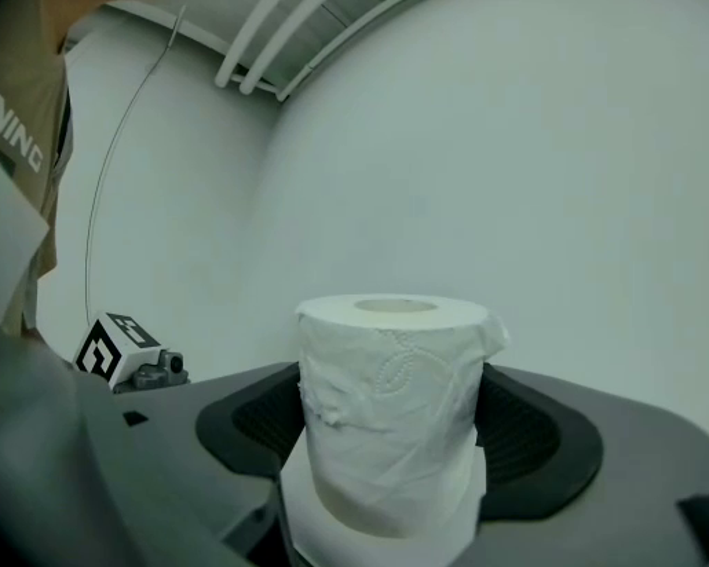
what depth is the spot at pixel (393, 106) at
41.6 centimetres, roughly.
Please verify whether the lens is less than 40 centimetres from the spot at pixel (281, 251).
Nope.
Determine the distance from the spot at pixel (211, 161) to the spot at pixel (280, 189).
Around 61.1 centimetres, point to point.
